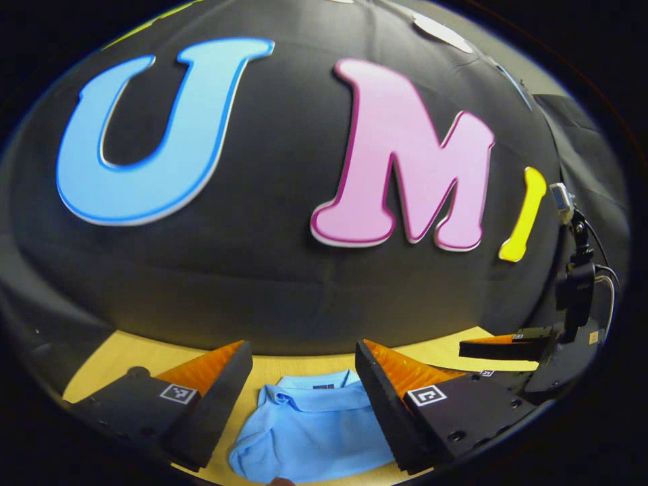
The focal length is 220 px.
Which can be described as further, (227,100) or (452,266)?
(452,266)

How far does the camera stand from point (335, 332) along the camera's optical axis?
1.129 feet

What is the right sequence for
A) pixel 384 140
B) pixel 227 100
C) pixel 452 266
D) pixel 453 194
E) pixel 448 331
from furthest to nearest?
pixel 448 331, pixel 452 266, pixel 453 194, pixel 384 140, pixel 227 100

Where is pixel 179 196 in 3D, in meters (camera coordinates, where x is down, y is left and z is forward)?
(-0.063, 0.163, 0.202)

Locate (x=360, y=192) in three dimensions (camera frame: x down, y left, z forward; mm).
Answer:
(-70, -45, 254)

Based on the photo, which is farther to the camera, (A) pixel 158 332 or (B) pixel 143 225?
(A) pixel 158 332

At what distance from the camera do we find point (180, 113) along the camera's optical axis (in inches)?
6.59

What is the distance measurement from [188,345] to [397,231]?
1.397 ft

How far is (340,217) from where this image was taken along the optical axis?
0.853 feet

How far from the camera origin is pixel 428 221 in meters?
0.291

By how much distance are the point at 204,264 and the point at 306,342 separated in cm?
23.2

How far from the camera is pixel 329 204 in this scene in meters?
0.252

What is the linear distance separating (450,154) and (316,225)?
0.243 m

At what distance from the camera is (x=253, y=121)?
200 mm

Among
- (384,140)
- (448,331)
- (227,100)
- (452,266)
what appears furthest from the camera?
(448,331)

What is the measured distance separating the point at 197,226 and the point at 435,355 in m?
0.573

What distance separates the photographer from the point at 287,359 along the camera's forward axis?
0.380 metres

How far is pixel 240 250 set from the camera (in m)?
0.248

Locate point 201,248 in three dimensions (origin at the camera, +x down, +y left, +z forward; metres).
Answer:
(0.006, 0.149, 0.234)

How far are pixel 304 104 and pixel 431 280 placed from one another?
36.0 centimetres

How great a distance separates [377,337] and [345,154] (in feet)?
1.190

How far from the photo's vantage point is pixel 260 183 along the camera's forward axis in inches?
8.91

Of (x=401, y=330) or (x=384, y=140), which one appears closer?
(x=384, y=140)
